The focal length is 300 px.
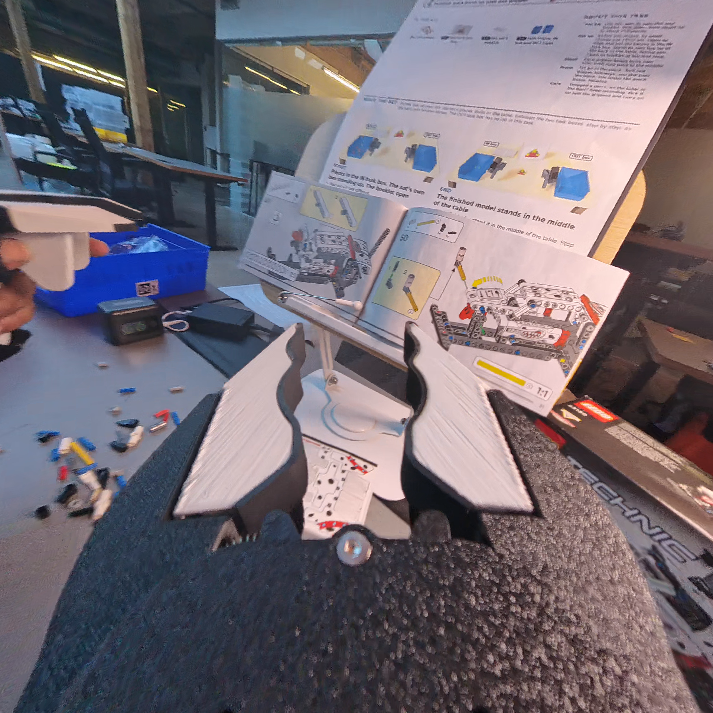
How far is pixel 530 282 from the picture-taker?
244mm

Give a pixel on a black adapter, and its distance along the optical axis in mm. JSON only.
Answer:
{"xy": [220, 318], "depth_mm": 552}

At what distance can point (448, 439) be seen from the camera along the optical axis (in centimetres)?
7.7

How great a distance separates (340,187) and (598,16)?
0.879 feet

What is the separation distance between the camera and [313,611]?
45 millimetres

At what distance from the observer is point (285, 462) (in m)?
0.071

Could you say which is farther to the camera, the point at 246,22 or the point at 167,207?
the point at 246,22

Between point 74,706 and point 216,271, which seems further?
point 216,271

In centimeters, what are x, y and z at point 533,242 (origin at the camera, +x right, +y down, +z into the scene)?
(14.5, -9.3, 24.5)

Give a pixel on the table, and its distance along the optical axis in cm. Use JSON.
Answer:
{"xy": [58, 366], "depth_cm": 40.3}

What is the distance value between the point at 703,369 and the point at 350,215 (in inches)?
58.17

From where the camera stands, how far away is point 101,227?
21.6 cm

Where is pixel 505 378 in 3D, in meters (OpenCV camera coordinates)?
(0.124, 0.018, 0.247)

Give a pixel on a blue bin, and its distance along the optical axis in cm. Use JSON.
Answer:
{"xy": [127, 270], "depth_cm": 54.4}

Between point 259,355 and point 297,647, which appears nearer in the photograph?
point 297,647

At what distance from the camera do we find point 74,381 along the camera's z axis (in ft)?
1.274

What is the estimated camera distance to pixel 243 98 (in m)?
4.818

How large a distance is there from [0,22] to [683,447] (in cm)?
846.7

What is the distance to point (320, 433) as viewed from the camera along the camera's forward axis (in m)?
0.391

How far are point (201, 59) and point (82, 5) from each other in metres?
1.491
